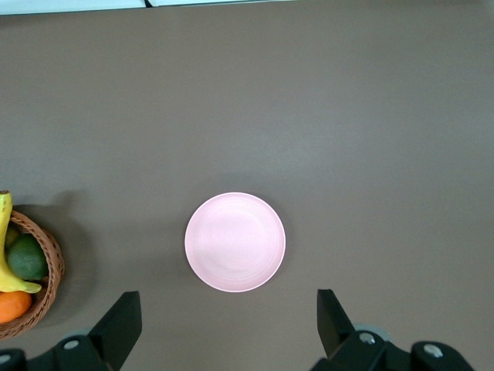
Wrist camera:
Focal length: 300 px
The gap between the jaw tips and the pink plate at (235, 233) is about 0.44 metres.
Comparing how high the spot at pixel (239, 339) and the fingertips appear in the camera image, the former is lower.
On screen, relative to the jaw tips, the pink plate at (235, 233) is higher.
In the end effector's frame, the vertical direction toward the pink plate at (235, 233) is down.
